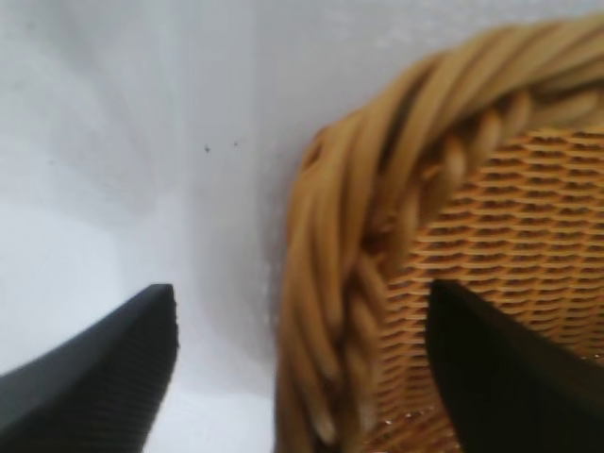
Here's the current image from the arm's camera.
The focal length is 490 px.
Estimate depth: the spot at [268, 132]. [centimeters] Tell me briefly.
The z-distance from the camera to the spot at [268, 132] is 15 centimeters.
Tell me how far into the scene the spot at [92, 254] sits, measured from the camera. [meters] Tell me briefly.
Seen from the camera, the spot at [92, 254] lies at a depth of 0.15 meters.
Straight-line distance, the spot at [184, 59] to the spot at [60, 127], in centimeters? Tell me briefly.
The spot at [184, 59] and the spot at [60, 127] sit about 4 centimeters from each other.
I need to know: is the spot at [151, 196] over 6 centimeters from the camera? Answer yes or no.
Yes.
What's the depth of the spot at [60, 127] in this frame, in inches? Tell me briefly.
The camera is separated from the spot at [60, 127] by 5 inches.
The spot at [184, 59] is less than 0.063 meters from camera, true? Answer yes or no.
No.
